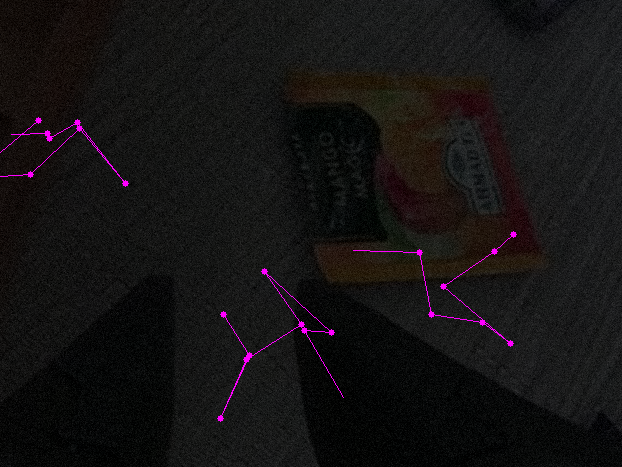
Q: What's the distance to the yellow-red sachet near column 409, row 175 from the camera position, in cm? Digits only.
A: 21.2
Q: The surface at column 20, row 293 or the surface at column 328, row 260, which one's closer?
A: surface at column 20, row 293
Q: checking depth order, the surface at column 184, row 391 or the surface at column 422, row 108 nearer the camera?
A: surface at column 184, row 391
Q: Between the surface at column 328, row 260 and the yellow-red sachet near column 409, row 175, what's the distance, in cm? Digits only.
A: 3.9
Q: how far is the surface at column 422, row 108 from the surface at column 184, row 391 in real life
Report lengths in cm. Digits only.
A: 11.3
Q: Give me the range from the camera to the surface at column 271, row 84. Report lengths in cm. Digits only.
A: 20.7
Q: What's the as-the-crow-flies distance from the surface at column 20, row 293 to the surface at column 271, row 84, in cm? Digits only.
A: 9.5
